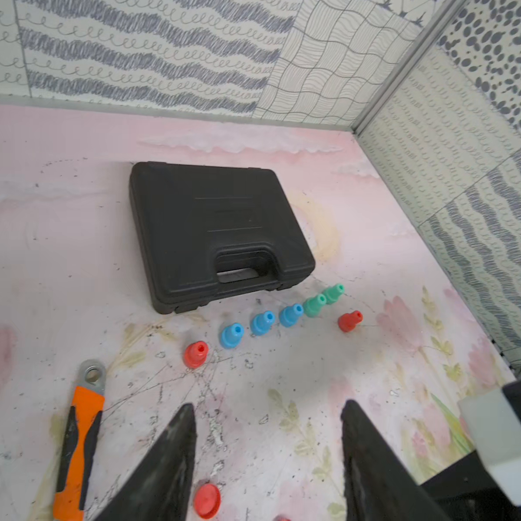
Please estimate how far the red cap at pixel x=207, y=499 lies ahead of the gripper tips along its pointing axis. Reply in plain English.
The axial distance from the jaws to the red cap at pixel x=207, y=499 is 0.096 m.
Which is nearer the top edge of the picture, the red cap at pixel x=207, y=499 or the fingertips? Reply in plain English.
The fingertips are nearer the top of the picture than the red cap at pixel x=207, y=499.
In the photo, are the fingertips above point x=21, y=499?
Yes.
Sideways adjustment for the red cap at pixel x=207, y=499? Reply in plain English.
Seen from the wrist camera, the red cap at pixel x=207, y=499 is offset from the fingertips by 0.063 m to the left.
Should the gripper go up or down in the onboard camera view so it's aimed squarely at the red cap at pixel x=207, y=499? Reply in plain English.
To line up on the red cap at pixel x=207, y=499, the camera view shows the gripper should go down.
